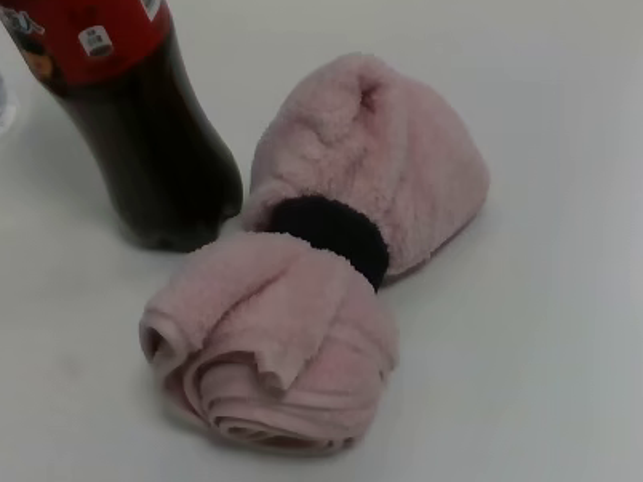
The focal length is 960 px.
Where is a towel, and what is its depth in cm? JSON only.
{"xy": [304, 266], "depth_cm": 34.4}
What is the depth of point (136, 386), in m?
0.41
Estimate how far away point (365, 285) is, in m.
0.36
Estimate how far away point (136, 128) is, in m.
0.37
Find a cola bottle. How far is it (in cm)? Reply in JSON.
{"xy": [128, 98], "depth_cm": 35.4}
